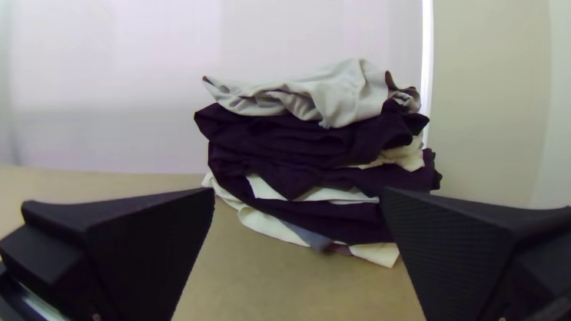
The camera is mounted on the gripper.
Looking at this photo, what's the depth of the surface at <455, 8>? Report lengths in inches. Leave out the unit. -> 19.1
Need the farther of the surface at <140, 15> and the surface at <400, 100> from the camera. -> surface at <140, 15>
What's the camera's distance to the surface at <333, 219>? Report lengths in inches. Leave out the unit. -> 11.2
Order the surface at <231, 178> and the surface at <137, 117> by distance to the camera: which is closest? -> surface at <231, 178>
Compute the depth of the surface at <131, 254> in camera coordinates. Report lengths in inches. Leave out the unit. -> 2.2
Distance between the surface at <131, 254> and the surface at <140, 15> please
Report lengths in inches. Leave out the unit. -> 26.5
